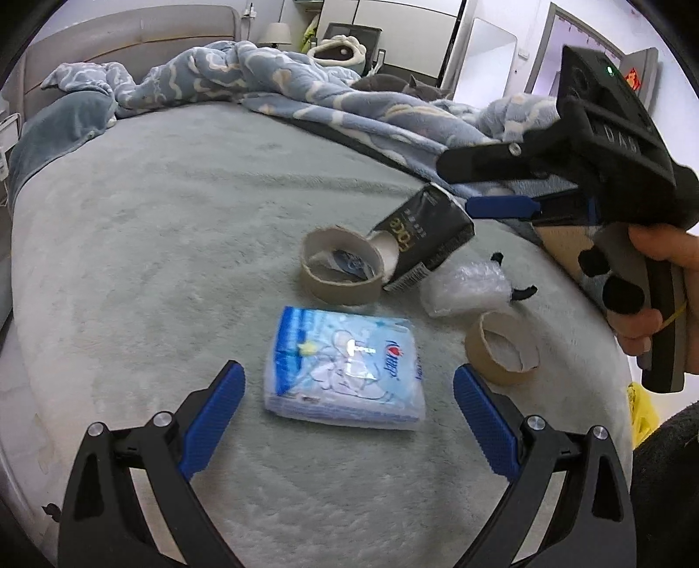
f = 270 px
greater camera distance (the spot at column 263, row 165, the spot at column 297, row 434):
spot at column 263, row 165
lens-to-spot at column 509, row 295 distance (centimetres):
16.4
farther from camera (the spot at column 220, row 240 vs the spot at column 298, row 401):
spot at column 220, row 240
